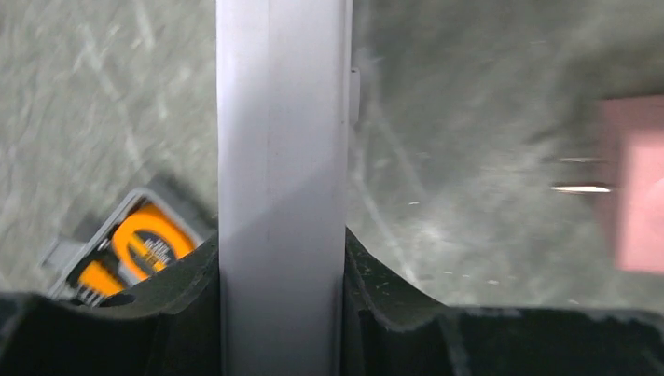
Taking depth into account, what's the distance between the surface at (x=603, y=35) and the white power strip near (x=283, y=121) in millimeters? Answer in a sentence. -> Going straight from the surface at (x=603, y=35) to the white power strip near (x=283, y=121) covers 178 mm.
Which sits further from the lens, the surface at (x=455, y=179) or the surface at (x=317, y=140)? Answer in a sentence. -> Between the surface at (x=455, y=179) and the surface at (x=317, y=140), the one that lies farther from the camera is the surface at (x=455, y=179).
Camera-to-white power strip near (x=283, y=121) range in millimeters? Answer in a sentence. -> Relative to the camera, the white power strip near (x=283, y=121) sits at a depth of 84 mm.
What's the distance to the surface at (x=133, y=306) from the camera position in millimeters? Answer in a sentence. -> Measured from the camera, the surface at (x=133, y=306) is 68 mm away.
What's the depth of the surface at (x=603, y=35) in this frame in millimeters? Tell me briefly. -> The depth of the surface at (x=603, y=35) is 187 mm.
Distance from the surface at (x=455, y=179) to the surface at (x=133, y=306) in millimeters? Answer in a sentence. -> The real-world distance between the surface at (x=133, y=306) and the surface at (x=455, y=179) is approximately 192 mm.
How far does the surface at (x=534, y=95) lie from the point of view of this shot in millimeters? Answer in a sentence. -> In camera coordinates, the surface at (x=534, y=95) has a depth of 203 mm.
